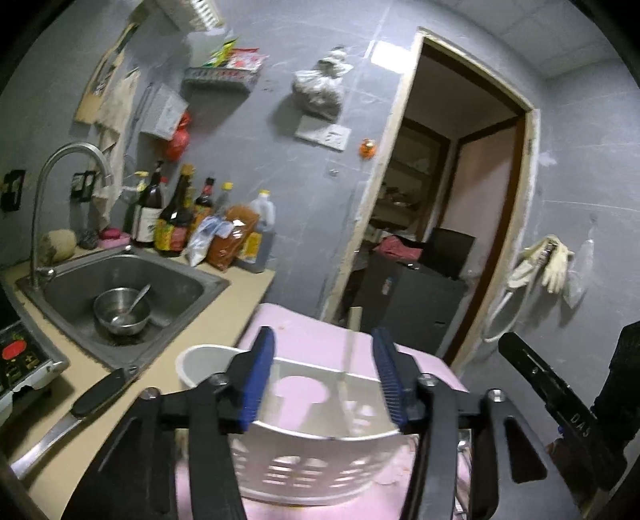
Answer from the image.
| estimated depth of the steel bowl at column 120, row 312 (inches) | 18.5 |
| lens-to-white perforated utensil holder at column 312, row 460 distance (inches) | 4.8 |
| the sink at column 208, row 280 depth estimate (inches) | 22.1 |
